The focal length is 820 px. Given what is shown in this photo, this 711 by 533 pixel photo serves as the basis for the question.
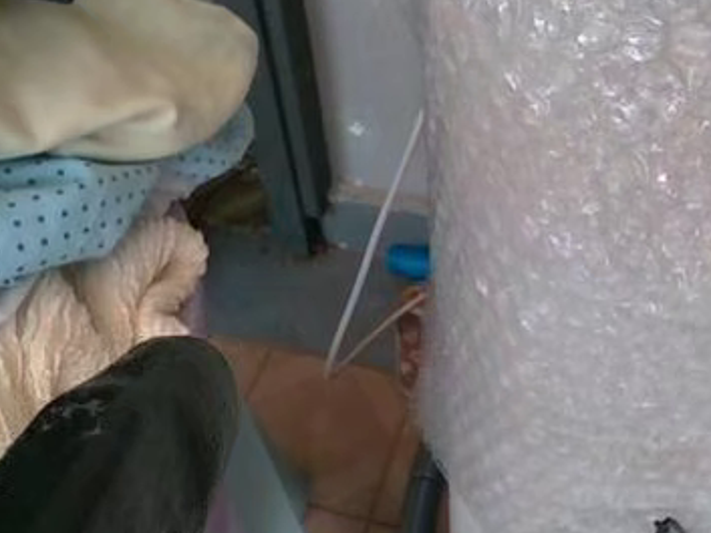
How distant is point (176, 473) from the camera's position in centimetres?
8.4

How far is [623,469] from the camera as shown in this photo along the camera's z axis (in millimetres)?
274

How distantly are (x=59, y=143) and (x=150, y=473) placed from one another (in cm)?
20.4

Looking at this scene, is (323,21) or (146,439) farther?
(323,21)

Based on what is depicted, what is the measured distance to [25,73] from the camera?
0.254 meters

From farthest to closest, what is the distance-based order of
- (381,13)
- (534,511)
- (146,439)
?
(381,13) > (534,511) > (146,439)

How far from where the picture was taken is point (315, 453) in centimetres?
90.2

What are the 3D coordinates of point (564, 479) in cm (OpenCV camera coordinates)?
(7.6, 7.7, 28.7)

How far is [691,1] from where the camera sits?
17.9 centimetres

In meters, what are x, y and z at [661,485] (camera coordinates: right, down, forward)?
(0.107, 0.077, 0.273)

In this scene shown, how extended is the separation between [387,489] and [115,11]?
67.7 cm

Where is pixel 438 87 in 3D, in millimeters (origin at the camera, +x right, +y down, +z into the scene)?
(25, -53, 250)

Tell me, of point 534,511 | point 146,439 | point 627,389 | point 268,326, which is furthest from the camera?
point 268,326

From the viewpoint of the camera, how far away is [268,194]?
3.458 ft

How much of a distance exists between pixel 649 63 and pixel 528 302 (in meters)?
0.085

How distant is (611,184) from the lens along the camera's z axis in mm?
212

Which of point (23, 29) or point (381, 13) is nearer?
point (23, 29)

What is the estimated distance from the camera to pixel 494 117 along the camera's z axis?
226 millimetres

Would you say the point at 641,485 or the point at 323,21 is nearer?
the point at 641,485

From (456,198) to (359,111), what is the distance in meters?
0.726

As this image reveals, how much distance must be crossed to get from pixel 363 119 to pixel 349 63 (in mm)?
71

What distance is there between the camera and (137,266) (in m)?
0.291

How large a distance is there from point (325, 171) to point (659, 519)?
2.631 ft
